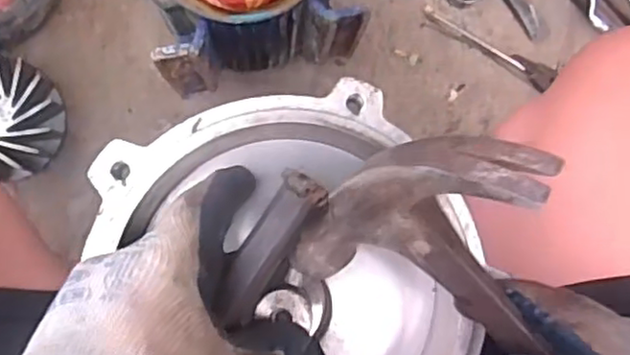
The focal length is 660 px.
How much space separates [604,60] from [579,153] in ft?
0.20

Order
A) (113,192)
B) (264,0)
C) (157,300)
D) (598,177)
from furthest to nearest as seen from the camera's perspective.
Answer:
(264,0)
(598,177)
(113,192)
(157,300)

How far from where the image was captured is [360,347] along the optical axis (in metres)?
0.37

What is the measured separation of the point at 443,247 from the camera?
0.27 metres

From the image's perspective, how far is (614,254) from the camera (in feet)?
1.17

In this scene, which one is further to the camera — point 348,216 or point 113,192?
point 113,192

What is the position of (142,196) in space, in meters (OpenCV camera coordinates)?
(-0.083, 0.009, 0.322)

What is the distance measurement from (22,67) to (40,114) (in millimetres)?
53

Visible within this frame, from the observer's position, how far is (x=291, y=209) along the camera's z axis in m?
0.29

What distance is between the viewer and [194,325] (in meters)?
0.24

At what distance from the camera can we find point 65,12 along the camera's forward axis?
0.78m

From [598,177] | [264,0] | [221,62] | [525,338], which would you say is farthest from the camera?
[221,62]

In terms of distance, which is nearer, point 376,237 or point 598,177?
point 376,237

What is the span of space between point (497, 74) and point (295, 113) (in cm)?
55.7

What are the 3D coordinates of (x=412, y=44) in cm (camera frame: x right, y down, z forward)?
(12.3, -16.7, 82.1)

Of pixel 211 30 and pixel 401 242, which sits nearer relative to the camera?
pixel 401 242

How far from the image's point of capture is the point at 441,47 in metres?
0.82

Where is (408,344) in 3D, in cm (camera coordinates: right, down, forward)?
(5.3, 9.5, 37.0)

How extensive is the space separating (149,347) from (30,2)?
59.2cm

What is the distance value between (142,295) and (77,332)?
25 mm

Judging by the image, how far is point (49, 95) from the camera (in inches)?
29.97

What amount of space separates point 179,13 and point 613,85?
1.222 feet

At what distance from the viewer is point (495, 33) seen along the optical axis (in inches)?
32.86
